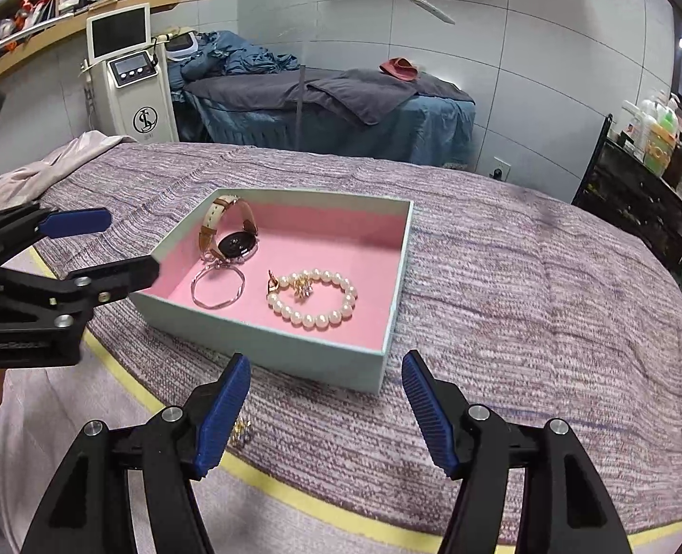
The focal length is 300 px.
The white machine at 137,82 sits 89.0 cm from the camera.
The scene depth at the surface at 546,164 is 94.6 cm.
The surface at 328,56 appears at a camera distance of 145.4 cm.
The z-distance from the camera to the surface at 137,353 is 19.1 cm.
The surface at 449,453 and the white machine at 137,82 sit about 159.4 cm from each other.
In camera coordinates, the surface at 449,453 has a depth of 6.4 cm.
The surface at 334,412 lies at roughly 16.3 cm from the camera.
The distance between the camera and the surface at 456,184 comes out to 35.6 cm.
